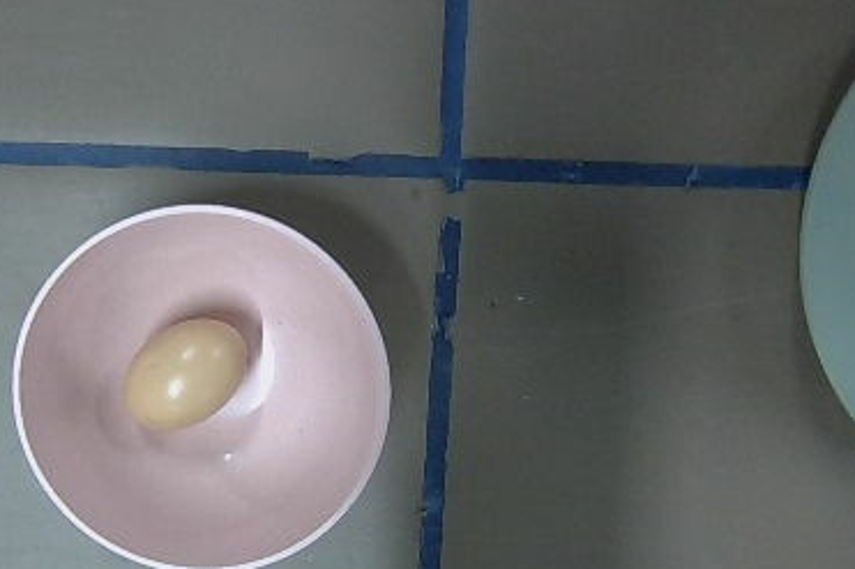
Of the pink bowl at (x=229, y=494) and the egg, which object has the smaller physical size? Answer: egg
Hey, how would you shift the egg at (x=187, y=372) so it ends up where the pink bowl at (x=229, y=494) is? Use the camera's left/right, up/down and forward/back. Answer in cm. A rough figure will do. Answer: right 2, down 6, forward 3
